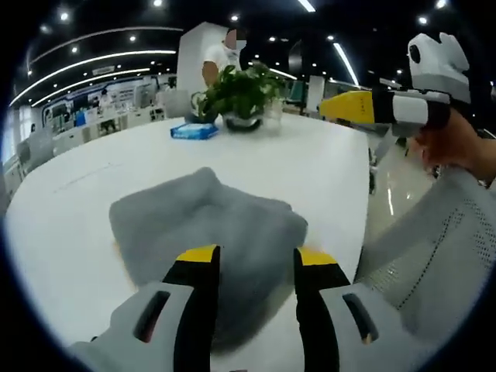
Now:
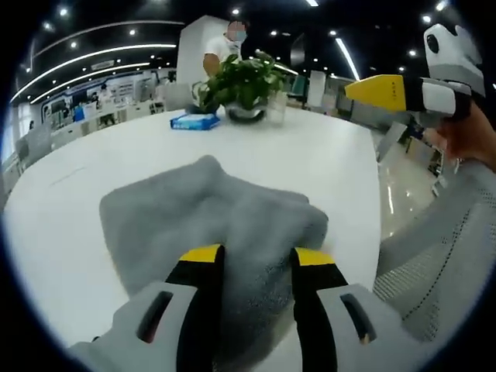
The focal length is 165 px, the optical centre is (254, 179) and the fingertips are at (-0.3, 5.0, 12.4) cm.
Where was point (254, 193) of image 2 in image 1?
[247, 201]
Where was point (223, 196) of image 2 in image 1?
[219, 205]
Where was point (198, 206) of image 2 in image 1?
[196, 214]
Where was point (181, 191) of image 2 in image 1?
[182, 200]
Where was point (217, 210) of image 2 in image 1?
[214, 217]
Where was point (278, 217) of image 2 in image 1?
[266, 223]
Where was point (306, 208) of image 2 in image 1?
[289, 215]
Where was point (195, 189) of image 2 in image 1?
[194, 198]
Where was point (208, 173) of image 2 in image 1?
[205, 184]
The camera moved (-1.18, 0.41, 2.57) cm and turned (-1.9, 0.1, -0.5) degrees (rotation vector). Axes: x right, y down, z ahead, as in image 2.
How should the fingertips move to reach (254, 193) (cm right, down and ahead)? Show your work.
Same point in image 1: (247, 201)
Lens distortion: small
Corrected for the turn = (247, 201) rotated by (1.9, -0.1, 0.5) degrees = (247, 195)
Parallax in x = 247 - 254 = -7 px, too small to triangulate
Depth by eye ~ 16.2 cm
Right of the camera = (x - centre x) * depth / focal length = (254 - 254) * 16.2 / 165 = 0.0 cm
Down from the camera = (y - centre y) * depth / focal length = (193 - 179) * 16.2 / 165 = 1.4 cm
Offset = (right, down, depth) - fingertips = (0.0, 1.4, 16.2) - (-0.3, 5.0, 12.4) = (0.3, -3.6, 3.8) cm
Would closing now pinch that exact spot? no
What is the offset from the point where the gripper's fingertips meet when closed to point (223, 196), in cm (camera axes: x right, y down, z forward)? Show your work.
Same point in image 1: (219, 205)
Lens distortion: small
Corrected for the turn = (219, 205) rotated by (1.9, -0.1, 0.5) degrees = (219, 199)
Parallax in x = 219 - 223 = -4 px, too small to triangulate
Depth by eye ~ 16.0 cm
Right of the camera = (x - centre x) * depth / focal length = (223 - 254) * 16.0 / 165 = -3.0 cm
Down from the camera = (y - centre y) * depth / focal length = (196 - 179) * 16.0 / 165 = 1.6 cm
Offset = (right, down, depth) - fingertips = (-3.0, 1.6, 16.0) - (-0.3, 5.0, 12.4) = (-2.7, -3.4, 3.6) cm
Would closing now pinch that exact spot? no
